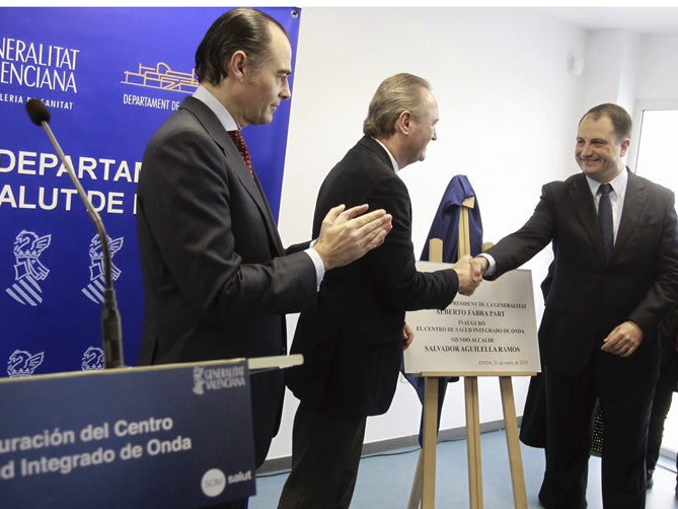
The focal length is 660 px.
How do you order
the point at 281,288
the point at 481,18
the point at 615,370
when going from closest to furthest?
the point at 281,288 < the point at 615,370 < the point at 481,18

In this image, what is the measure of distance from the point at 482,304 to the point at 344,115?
1.39m

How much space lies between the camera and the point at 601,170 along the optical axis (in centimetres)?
263

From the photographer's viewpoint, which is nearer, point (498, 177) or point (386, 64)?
point (386, 64)

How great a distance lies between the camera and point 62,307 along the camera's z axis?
2.25 m

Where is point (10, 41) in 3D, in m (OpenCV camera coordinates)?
(-1.04, -0.67, 2.08)

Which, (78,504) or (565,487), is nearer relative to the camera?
(78,504)

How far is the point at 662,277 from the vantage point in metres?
2.55

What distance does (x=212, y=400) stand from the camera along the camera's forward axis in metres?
0.93

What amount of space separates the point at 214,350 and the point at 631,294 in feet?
6.01

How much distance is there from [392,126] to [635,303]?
127cm

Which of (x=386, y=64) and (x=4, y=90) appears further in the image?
(x=386, y=64)

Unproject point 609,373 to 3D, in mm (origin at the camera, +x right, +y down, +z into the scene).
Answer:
(1070, 471, 2596)

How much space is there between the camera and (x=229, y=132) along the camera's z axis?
1.54m

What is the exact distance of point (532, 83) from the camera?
4.39 meters

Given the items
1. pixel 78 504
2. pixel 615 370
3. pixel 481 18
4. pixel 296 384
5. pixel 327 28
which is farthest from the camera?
pixel 481 18

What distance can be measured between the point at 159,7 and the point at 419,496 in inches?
82.4

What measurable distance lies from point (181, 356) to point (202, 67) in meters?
0.67

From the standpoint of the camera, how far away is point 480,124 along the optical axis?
4123 mm

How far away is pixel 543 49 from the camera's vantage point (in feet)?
14.5

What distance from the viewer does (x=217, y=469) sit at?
3.01 feet

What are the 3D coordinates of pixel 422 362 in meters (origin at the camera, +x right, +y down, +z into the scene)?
(0.31, 0.40, 2.43)

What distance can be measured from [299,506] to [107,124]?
55.8 inches
